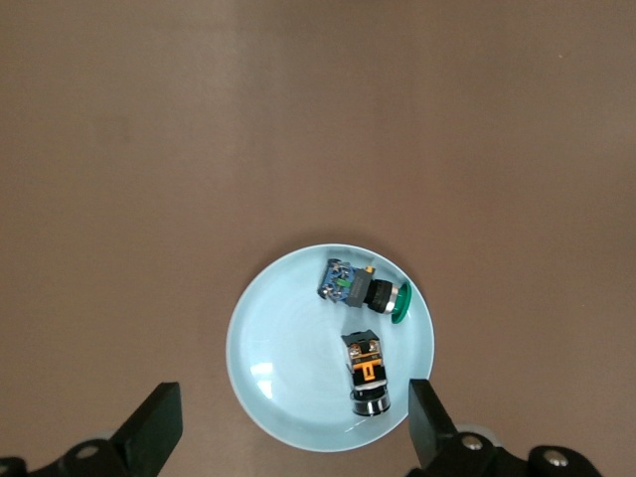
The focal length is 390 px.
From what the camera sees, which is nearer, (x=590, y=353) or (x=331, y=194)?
(x=331, y=194)

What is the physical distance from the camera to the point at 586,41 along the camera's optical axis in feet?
1.240

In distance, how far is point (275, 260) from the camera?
0.351 m

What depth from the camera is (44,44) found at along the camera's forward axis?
33.0 cm

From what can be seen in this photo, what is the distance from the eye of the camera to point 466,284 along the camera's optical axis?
0.368 meters

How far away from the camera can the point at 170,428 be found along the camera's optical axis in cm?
13.9

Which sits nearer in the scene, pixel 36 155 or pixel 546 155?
pixel 36 155

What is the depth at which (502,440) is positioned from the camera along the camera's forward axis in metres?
0.372

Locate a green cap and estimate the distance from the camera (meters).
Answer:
(363, 289), 0.329 meters

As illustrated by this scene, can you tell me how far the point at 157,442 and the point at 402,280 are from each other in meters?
0.259

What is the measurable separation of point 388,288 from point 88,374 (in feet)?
0.894

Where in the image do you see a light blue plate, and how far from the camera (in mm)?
(288, 347), 351 mm

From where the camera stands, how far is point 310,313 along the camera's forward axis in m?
0.352

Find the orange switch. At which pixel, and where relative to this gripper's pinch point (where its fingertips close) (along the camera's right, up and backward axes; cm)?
(365, 372), offset (4.7, -4.7, -16.1)

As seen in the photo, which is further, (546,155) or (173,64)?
(546,155)

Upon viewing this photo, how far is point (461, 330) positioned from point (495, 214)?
4.59 inches

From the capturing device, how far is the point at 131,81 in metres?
0.337

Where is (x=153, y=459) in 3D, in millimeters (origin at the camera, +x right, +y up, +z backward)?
(-55, -71, -125)

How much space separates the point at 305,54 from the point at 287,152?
9.2 cm

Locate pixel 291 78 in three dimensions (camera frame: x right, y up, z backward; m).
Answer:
(-0.027, 0.150, -0.350)
